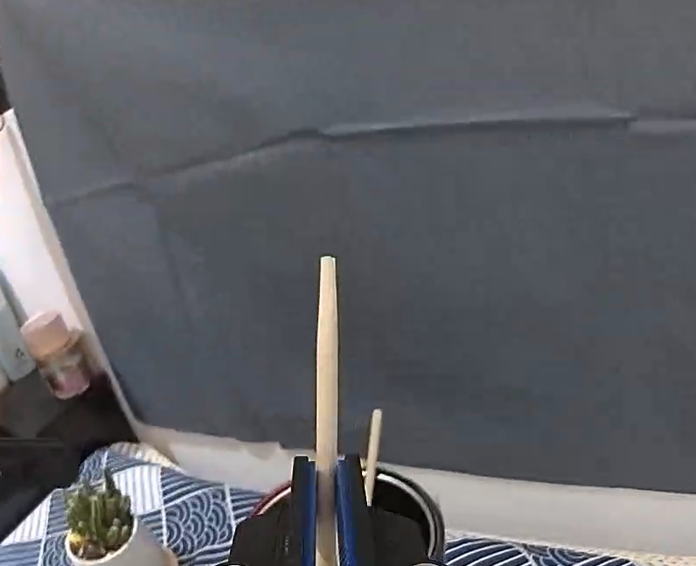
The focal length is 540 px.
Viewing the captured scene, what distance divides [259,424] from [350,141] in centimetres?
31.9

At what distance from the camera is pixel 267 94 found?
1.226 ft

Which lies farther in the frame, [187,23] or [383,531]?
[187,23]

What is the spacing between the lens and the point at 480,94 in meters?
0.315

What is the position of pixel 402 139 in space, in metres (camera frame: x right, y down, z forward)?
(0.037, -0.096, 0.349)

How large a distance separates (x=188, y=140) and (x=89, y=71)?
5.29 inches

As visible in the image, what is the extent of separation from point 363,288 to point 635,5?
28.2 centimetres

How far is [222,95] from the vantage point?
1.279 feet

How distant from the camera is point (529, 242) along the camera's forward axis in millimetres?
343

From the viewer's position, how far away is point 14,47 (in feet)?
1.509

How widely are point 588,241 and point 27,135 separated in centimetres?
55.8

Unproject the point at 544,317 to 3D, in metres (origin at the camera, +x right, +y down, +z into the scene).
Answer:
(0.139, 0.022, 0.363)

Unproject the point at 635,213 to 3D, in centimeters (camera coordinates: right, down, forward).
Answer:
(18.1, -4.8, 30.4)

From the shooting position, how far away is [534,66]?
0.293 metres

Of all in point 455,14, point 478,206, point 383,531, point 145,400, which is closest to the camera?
point 383,531

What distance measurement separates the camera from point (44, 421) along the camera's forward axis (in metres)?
0.558

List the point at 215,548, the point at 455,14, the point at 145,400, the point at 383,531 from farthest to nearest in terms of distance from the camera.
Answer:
the point at 145,400 → the point at 215,548 → the point at 455,14 → the point at 383,531

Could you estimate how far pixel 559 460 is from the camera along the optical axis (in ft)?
1.343

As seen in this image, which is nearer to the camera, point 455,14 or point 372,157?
point 455,14

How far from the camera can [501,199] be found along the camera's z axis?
1.111 feet

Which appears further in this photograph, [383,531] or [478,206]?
[478,206]

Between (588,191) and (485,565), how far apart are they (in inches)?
11.21

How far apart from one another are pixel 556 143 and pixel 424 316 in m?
0.163
